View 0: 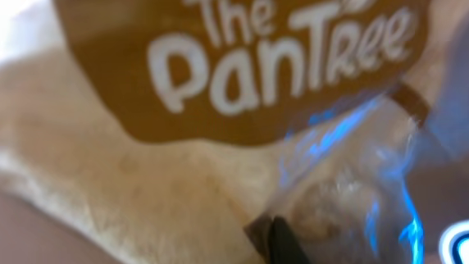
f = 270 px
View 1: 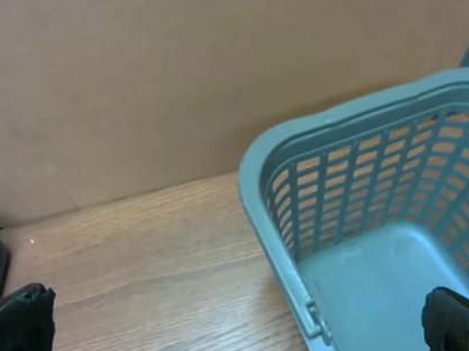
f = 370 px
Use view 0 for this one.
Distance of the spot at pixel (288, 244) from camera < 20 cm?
Yes.
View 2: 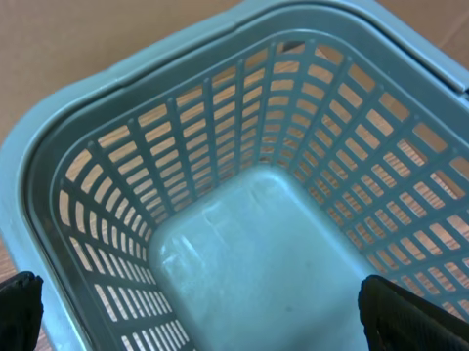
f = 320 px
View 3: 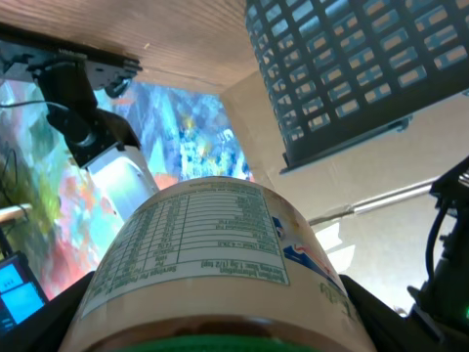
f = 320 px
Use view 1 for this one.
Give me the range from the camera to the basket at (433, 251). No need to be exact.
51 cm.
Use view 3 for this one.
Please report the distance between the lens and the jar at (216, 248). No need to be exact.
7 cm.
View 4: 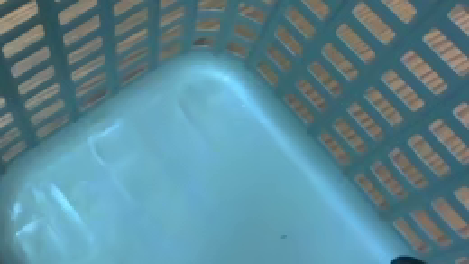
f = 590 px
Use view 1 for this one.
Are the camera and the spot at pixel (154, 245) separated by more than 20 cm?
Yes.
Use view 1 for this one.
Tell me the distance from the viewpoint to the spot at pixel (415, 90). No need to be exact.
35 cm.
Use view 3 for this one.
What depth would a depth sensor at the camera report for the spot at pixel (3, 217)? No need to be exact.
142 cm.
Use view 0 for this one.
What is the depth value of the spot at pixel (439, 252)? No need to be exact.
21 cm.
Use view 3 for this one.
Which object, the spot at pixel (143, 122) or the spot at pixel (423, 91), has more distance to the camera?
The spot at pixel (143, 122).
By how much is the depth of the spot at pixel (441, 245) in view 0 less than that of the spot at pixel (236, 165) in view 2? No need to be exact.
20 cm.
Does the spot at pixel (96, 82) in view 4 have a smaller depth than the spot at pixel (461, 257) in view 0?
No.
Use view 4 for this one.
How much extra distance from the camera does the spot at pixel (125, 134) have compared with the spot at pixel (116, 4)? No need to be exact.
10 cm.
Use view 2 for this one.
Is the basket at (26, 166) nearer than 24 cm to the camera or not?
Yes.
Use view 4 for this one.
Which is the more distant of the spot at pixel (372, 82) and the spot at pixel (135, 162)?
The spot at pixel (135, 162).
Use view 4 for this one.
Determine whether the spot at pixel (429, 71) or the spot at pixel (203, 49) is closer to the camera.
The spot at pixel (429, 71).
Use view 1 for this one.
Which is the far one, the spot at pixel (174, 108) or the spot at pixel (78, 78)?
The spot at pixel (174, 108).
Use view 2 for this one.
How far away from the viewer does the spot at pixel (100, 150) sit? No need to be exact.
22 cm.
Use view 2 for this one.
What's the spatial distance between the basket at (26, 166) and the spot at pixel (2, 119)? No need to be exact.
30 cm.
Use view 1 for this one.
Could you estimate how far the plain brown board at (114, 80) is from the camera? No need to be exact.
46 cm.
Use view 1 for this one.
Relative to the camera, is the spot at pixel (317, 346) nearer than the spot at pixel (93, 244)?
Yes.
